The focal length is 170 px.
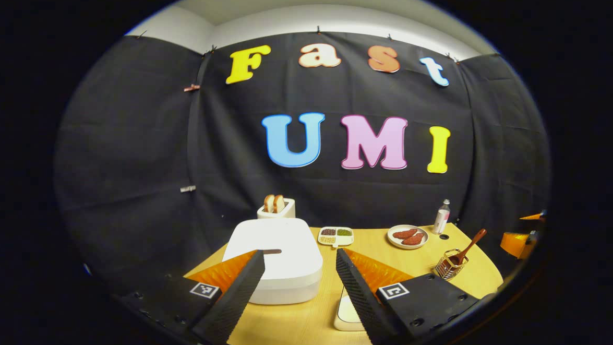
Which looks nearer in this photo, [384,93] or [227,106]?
[384,93]

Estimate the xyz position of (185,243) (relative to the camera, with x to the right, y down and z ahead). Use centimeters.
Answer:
(-73.5, 48.9, 73.0)

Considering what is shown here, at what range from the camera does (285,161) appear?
2.781 feet

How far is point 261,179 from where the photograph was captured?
34.43 inches

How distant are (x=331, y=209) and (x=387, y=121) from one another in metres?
0.587

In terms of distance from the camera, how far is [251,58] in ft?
2.507

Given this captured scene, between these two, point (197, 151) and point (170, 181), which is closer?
point (170, 181)

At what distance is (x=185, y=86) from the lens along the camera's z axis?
2.323 feet

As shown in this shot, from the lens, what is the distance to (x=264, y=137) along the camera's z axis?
33.31 inches

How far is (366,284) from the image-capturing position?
71 millimetres

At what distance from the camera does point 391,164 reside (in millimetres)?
752

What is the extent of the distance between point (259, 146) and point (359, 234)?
0.721 metres

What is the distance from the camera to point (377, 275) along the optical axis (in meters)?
0.078

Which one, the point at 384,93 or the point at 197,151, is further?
the point at 197,151

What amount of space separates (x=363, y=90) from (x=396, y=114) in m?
0.220

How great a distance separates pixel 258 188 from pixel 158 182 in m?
0.575

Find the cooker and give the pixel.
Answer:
(282, 259)

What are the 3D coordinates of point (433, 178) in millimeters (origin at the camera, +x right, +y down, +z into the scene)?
(698, 30, 721)
